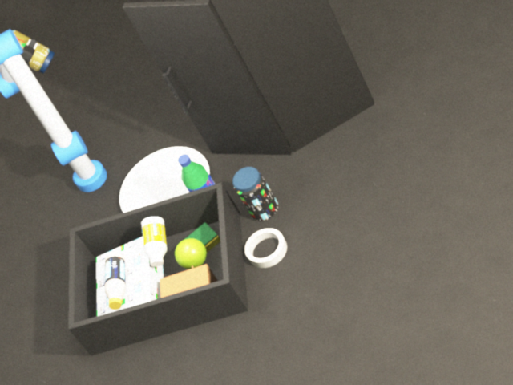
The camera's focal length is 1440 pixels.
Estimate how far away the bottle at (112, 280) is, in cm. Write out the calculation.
Real size ≈ 4.7 cm
Opposite edges: (105, 280), (125, 280)
Size in the image = 125 - 105 = 20 px
Distance from the camera = focal length × real size / size in the image = 1440 × 4.7 / 20 = 338.4 cm
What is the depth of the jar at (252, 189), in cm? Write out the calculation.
Real size ≈ 14.0 cm
Opposite edges: (240, 169), (269, 217)
Size in the image = √((269 - 240)² + (217 - 169)²) = 56 px
Distance from the camera = focal length × real size / size in the image = 1440 × 14.0 / 56 = 360.0 cm
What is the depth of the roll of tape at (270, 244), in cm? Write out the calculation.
Real size ≈ 9.6 cm
Opposite edges: (248, 258), (283, 237)
Size in the image = √((283 - 248)² + (258 - 237)²) = 41 px
Distance from the camera = focal length × real size / size in the image = 1440 × 9.6 / 41 = 337.2 cm
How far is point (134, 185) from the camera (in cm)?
369.6
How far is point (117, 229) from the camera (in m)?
3.522
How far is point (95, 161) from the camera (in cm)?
376.5
